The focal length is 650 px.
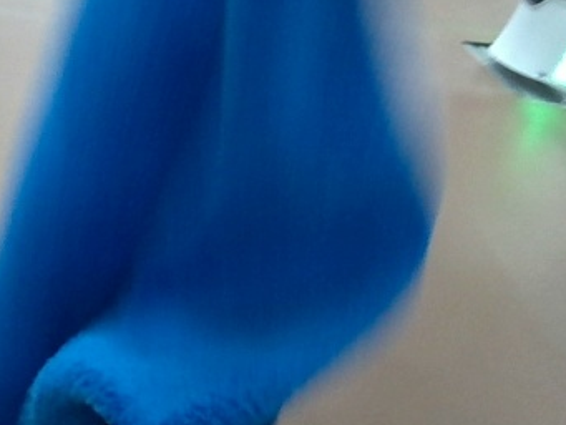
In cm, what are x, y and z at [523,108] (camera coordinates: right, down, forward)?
(28.9, -12.8, 82.4)

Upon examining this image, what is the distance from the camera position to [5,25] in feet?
2.251

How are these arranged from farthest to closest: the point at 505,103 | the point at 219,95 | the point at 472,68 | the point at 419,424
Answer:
the point at 472,68, the point at 505,103, the point at 419,424, the point at 219,95

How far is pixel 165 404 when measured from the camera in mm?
120

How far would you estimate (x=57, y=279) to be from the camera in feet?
0.425

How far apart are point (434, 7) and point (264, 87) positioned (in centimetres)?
109.8

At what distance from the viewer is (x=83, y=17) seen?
11.3cm

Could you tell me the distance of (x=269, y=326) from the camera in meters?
0.137

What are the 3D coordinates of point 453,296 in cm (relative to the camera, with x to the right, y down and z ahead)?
(11.9, 5.9, 48.1)

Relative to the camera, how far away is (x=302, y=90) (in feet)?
0.390

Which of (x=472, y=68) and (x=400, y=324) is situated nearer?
(x=400, y=324)

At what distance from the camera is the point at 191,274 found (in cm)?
13.2

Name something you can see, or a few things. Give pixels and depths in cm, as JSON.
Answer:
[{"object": "towel", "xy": [218, 188], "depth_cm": 12.4}]

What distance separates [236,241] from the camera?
5.07 inches

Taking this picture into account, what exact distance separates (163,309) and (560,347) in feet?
1.300

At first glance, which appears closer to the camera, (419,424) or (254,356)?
(254,356)

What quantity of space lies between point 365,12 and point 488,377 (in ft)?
1.154

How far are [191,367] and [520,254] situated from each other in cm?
46.8
